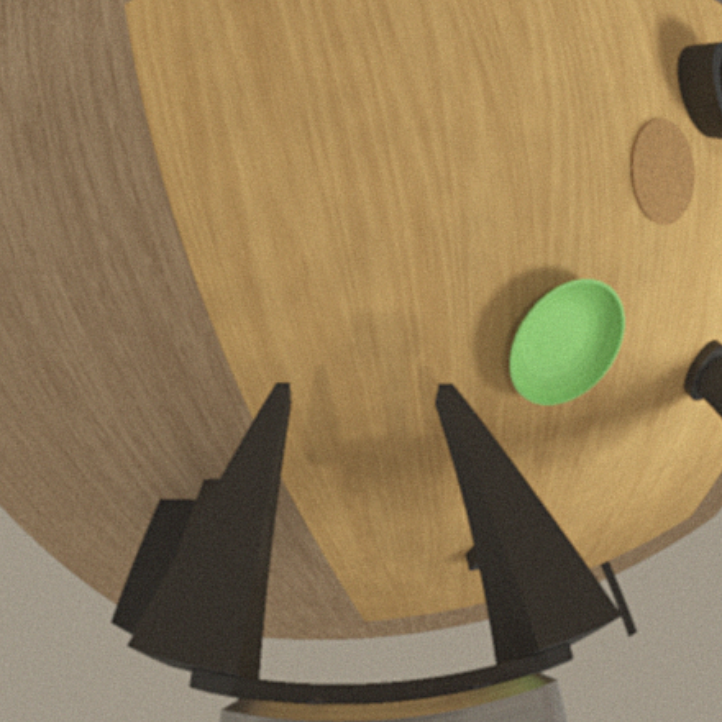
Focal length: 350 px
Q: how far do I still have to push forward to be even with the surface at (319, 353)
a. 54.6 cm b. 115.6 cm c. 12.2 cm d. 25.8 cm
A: c
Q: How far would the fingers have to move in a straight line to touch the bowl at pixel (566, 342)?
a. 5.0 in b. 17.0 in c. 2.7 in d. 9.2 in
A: d
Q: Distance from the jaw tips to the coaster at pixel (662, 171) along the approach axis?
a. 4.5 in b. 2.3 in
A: a
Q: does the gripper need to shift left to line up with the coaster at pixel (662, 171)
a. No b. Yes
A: a
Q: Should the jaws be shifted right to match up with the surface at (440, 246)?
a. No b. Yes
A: b
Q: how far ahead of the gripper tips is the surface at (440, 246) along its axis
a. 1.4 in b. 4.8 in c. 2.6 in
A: b
